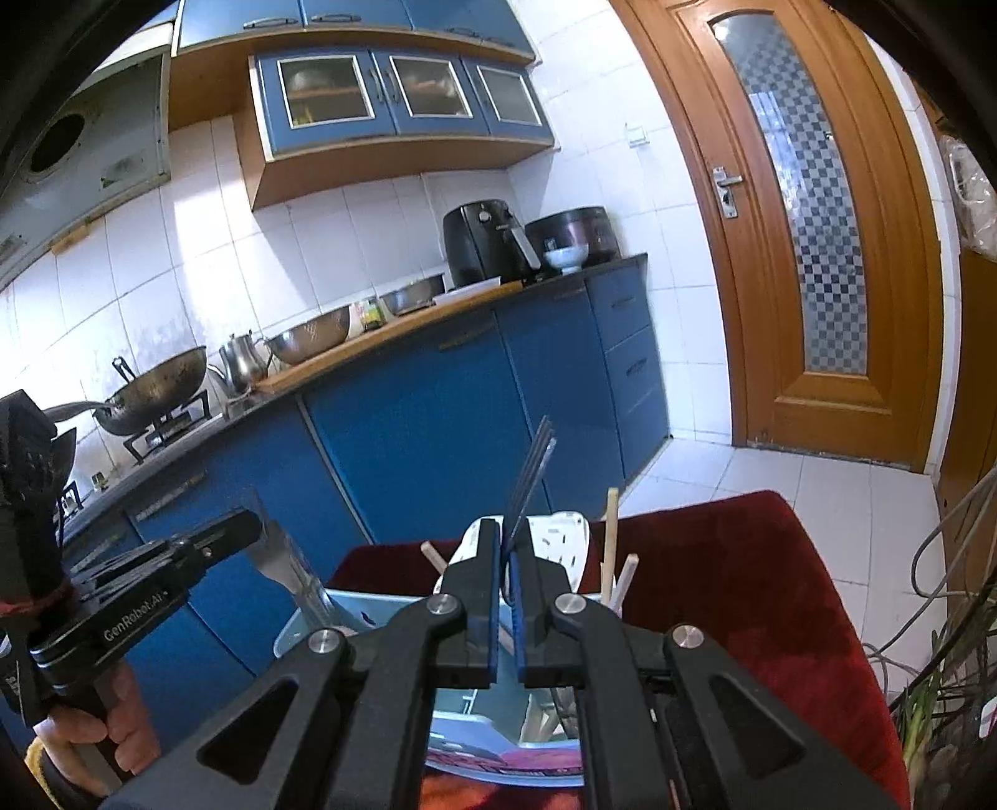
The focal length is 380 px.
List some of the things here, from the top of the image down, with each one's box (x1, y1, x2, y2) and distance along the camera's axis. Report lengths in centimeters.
- black air fryer: [443, 199, 540, 287]; 103.7 cm
- black rice cooker: [525, 207, 619, 267]; 115.0 cm
- white bowl: [544, 244, 589, 273]; 107.1 cm
- stainless steel bowl: [381, 274, 444, 317]; 102.3 cm
- stainless steel bowl: [266, 305, 350, 365]; 70.7 cm
- metal kettle: [208, 332, 269, 398]; 82.3 cm

